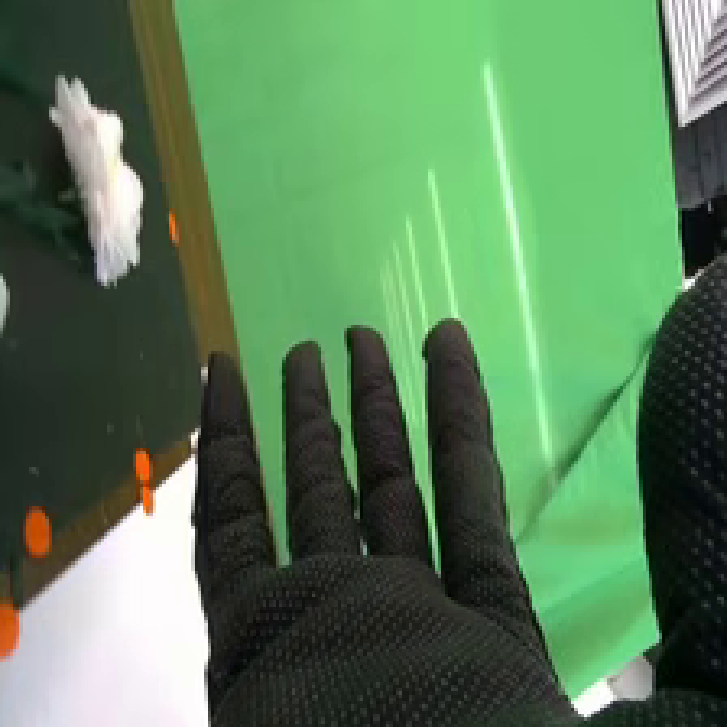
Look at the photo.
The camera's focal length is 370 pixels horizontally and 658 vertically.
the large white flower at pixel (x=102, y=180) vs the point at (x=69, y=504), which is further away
large white flower at pixel (x=102, y=180)
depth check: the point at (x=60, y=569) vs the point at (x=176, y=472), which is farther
point at (x=176, y=472)
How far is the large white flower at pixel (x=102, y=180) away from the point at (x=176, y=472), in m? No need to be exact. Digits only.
0.13
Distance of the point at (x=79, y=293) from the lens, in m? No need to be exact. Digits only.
0.23
